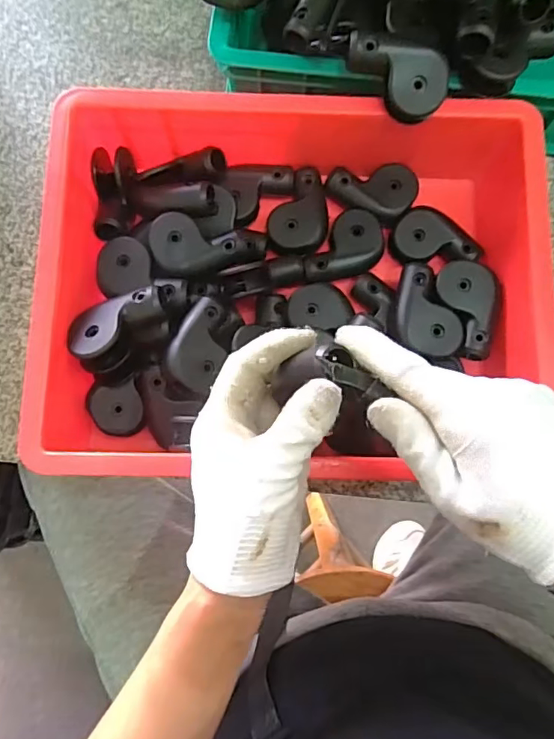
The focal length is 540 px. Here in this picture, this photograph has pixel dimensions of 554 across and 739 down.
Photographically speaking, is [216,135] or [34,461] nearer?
[34,461]

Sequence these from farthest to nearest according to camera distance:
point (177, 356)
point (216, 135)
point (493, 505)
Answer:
point (216, 135)
point (177, 356)
point (493, 505)

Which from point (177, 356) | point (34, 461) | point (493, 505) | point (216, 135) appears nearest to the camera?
point (493, 505)

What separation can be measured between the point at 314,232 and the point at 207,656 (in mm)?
302

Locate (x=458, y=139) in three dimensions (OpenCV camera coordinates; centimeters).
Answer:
(14.0, -17.7, 41.3)

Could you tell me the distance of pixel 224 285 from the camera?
0.419m

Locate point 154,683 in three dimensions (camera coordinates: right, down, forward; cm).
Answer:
(-6.0, 15.5, 26.5)

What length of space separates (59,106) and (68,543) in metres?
0.357

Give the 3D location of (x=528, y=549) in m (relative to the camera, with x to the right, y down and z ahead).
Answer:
(0.112, 0.080, 0.238)

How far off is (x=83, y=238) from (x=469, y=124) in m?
0.297

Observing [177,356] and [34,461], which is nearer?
[34,461]

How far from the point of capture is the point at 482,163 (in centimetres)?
42.5

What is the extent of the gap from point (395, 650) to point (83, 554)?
0.901ft

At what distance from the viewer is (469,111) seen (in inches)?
15.52

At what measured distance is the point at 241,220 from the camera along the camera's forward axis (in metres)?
0.428

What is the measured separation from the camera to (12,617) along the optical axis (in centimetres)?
110.7

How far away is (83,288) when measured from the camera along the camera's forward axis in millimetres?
389

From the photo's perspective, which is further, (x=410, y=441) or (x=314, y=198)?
(x=314, y=198)

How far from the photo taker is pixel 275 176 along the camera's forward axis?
42.8 centimetres

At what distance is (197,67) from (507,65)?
0.846 ft

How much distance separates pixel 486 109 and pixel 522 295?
14.0 centimetres

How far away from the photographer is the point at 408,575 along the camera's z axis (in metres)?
0.542

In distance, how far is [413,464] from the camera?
0.832 feet
